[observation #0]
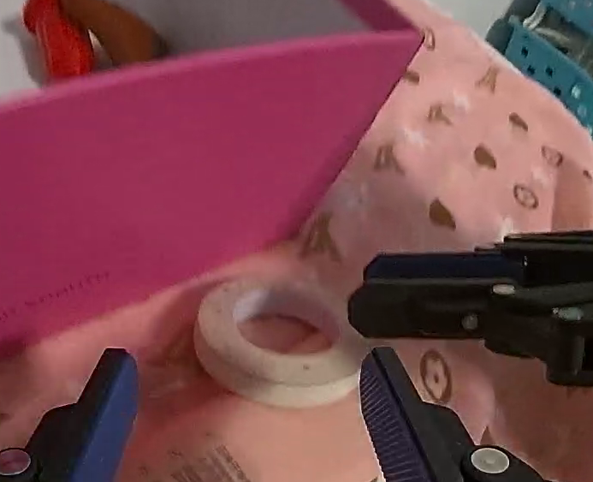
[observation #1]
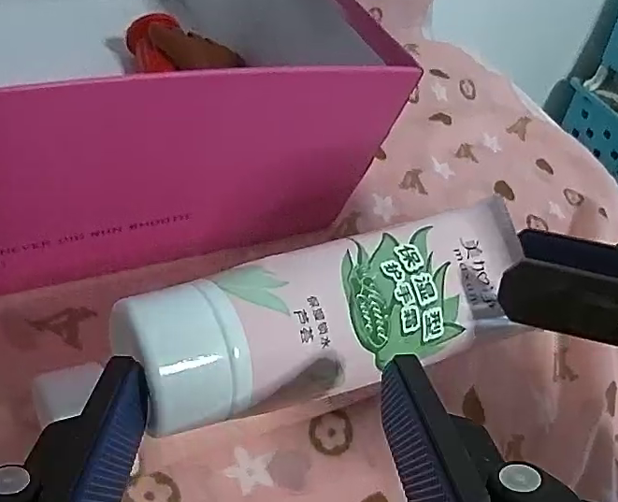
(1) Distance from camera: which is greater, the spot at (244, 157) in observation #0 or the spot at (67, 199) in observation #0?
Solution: The spot at (244, 157) in observation #0.
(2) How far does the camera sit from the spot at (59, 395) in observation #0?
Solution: 147 millimetres.
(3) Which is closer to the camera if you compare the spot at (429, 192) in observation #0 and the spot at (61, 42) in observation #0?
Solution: The spot at (61, 42) in observation #0.
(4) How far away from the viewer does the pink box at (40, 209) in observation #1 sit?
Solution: 184 millimetres.
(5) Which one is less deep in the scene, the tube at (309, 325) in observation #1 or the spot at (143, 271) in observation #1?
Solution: The tube at (309, 325) in observation #1.
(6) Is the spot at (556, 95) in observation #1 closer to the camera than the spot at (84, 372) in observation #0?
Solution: No.
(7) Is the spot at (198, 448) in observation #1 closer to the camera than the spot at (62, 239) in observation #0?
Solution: No.
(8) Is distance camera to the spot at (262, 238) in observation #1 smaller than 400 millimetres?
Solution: Yes.
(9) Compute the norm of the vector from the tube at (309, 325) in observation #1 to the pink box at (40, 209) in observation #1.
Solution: 111 millimetres.
